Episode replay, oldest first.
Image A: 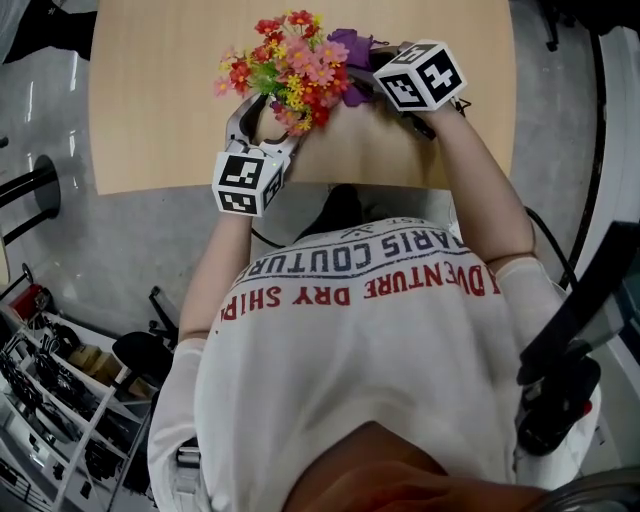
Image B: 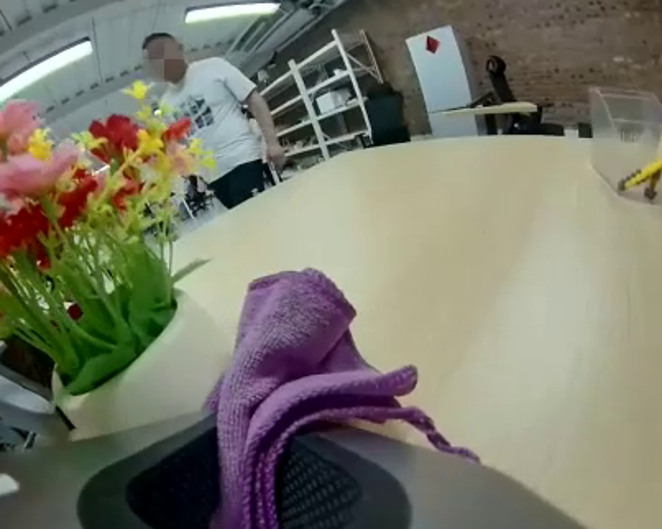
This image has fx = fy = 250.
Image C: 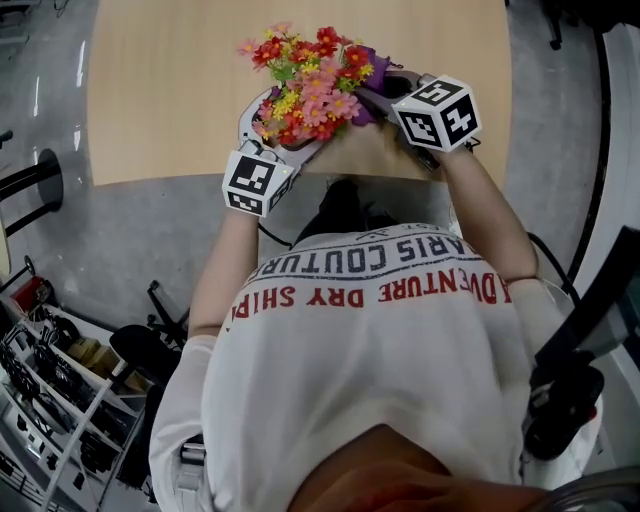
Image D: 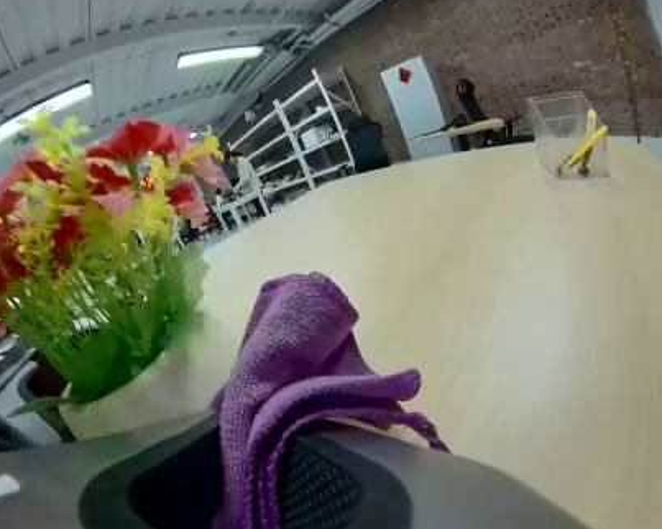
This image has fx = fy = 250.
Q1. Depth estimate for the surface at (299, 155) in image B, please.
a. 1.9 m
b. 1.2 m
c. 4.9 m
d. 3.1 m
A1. c

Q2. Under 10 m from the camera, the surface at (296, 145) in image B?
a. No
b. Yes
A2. b

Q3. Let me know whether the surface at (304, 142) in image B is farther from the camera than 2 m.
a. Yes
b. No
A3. a

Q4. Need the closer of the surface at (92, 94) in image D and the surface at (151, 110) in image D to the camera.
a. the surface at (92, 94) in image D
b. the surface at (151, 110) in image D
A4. a

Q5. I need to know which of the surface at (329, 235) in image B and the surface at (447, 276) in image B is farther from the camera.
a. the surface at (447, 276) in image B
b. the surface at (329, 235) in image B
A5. b

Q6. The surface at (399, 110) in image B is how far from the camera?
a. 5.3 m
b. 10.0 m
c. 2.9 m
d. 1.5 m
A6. c

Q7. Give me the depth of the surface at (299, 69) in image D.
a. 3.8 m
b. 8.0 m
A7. a

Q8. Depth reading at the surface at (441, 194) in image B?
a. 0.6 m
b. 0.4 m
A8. b

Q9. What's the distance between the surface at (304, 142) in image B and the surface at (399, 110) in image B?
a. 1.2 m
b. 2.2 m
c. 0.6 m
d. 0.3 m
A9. b

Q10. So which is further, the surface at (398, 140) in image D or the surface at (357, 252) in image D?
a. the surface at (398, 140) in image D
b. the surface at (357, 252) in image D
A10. a

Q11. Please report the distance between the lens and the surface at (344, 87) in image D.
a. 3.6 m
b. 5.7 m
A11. a

